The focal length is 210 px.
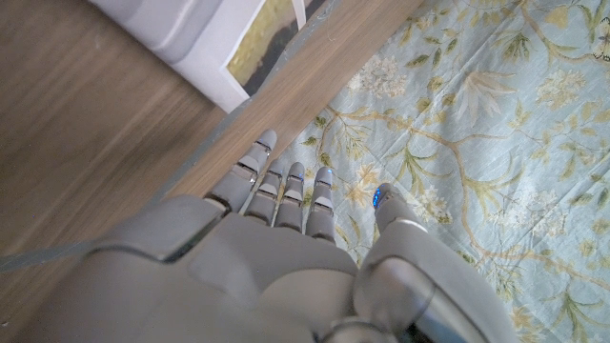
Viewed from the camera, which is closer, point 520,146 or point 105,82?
point 105,82

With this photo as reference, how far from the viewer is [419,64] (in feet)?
1.604

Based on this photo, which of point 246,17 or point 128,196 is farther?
point 128,196

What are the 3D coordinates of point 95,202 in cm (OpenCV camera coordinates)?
(-18.8, 1.9, 18.7)

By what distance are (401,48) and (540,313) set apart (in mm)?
627

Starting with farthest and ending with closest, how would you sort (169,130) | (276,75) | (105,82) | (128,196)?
(276,75) > (128,196) > (169,130) > (105,82)

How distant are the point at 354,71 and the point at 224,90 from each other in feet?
1.282

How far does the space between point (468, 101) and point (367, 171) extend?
257 millimetres

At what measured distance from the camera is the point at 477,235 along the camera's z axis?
0.466m

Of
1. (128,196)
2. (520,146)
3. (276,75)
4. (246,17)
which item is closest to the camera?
(246,17)

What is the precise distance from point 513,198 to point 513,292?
193mm

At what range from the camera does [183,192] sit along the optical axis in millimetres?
288

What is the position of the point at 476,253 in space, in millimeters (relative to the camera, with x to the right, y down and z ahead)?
(369, 153, 468)

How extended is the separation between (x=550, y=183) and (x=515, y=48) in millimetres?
275

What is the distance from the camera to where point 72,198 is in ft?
0.549

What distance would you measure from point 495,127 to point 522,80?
0.101 meters

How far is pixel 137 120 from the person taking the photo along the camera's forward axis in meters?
0.162

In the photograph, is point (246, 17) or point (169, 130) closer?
point (246, 17)

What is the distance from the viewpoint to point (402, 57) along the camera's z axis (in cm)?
49.6

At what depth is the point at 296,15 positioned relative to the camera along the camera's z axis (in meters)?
0.187

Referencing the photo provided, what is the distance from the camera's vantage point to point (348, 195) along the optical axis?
0.510m

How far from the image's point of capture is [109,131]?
150 mm

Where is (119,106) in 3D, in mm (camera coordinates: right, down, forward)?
(-129, -46, 144)
